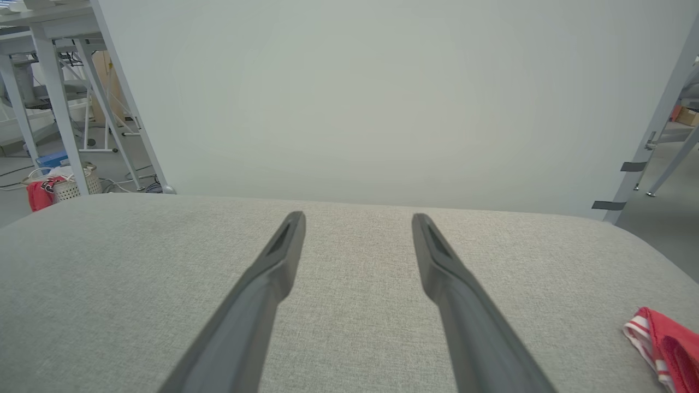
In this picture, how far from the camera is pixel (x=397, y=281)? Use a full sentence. Pixel (x=397, y=281) sits 287mm from the camera.
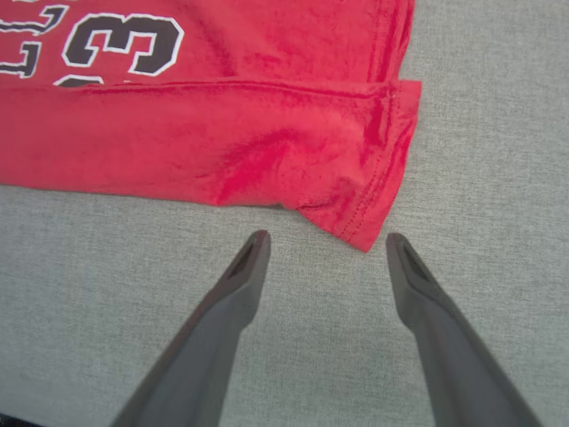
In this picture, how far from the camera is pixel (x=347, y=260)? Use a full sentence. Pixel (x=347, y=260) sits 159mm from the camera.
